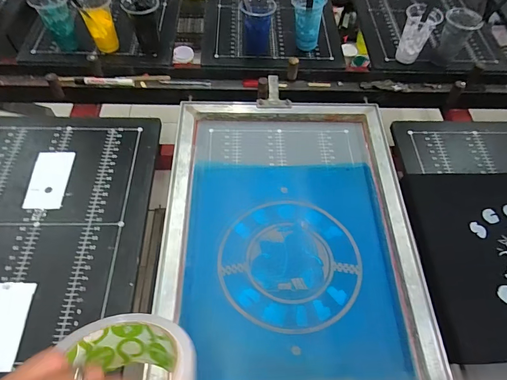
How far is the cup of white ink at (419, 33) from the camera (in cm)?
87.4
